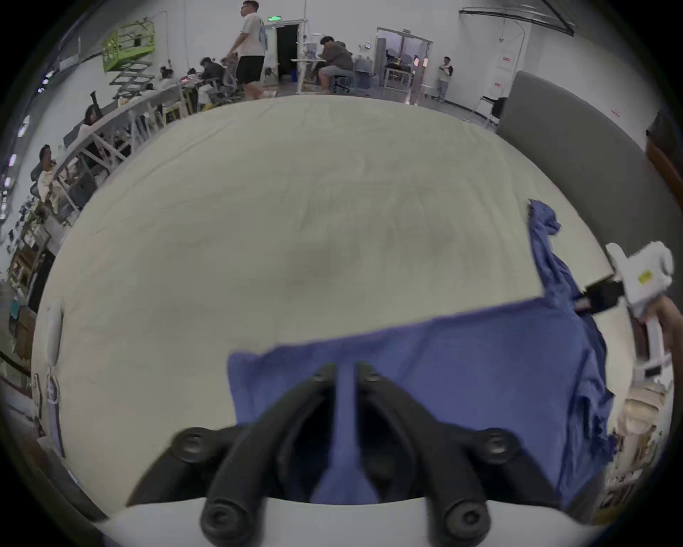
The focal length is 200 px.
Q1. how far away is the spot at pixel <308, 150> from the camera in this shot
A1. It's 13.3in away.

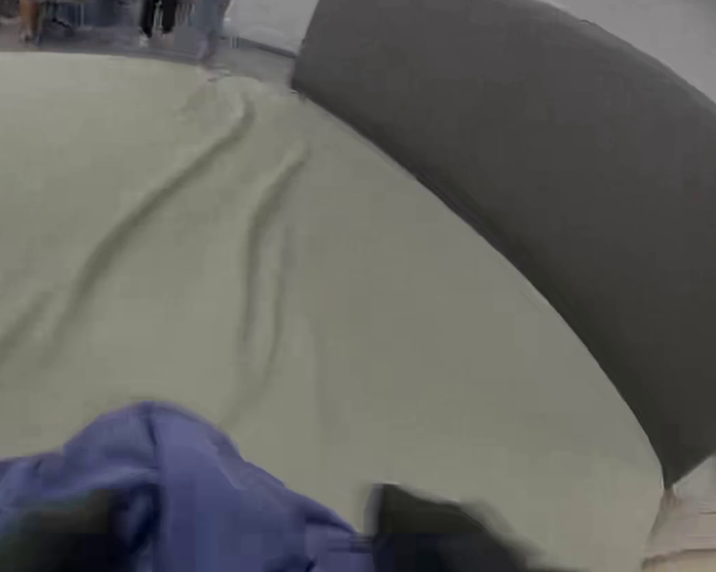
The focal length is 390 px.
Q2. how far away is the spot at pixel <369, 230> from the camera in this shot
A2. It's 19.3in away.

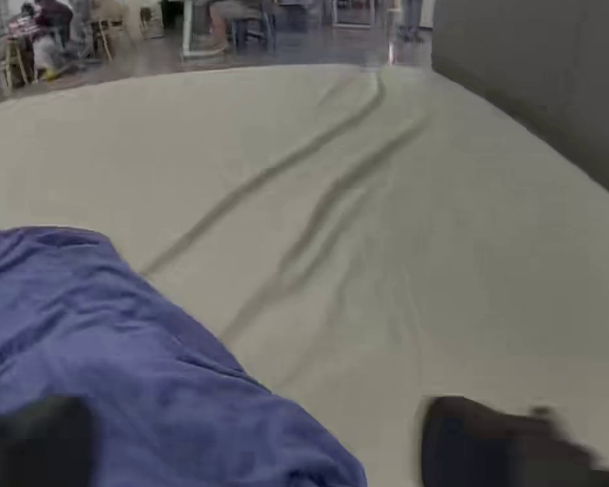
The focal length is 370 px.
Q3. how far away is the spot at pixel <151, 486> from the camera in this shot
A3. It's 7.8in away.

